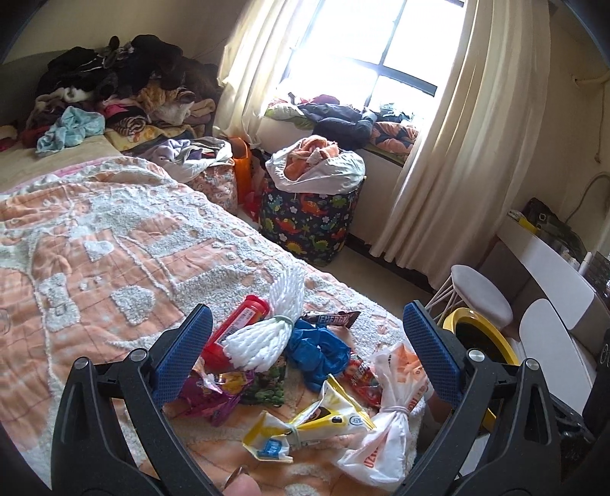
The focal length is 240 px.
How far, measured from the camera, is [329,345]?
235 mm

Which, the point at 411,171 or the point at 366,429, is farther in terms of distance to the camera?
the point at 411,171

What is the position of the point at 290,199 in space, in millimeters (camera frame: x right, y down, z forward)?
(-69, -209, 1114)

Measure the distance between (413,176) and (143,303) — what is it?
1.219 m

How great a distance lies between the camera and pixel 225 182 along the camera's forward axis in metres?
1.274

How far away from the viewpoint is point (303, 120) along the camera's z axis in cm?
143.3

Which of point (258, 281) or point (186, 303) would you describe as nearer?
point (186, 303)

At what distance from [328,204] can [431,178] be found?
57.3cm

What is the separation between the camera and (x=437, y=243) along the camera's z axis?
122.1cm

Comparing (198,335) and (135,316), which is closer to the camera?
(198,335)

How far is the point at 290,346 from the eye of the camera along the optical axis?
0.209m

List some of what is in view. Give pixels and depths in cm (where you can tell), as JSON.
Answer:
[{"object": "orange-and-white blanket", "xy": [95, 248]}, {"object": "yellow-rimmed bin", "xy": [480, 336], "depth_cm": 35.4}, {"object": "yellow-white wrapper", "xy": [309, 424], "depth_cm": 14.4}, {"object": "tied white-and-orange plastic bag", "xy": [385, 420], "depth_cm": 15.3}, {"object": "white tied bag", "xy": [266, 332], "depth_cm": 18.9}, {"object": "red tube", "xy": [236, 328]}]

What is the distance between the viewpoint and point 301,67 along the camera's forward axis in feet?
6.205

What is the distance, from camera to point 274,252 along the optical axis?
379mm

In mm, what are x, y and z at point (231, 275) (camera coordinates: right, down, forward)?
(-95, 41, 293)

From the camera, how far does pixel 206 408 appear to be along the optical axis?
13.6 centimetres

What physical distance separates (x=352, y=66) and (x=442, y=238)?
173.7 cm

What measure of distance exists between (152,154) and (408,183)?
138.8cm
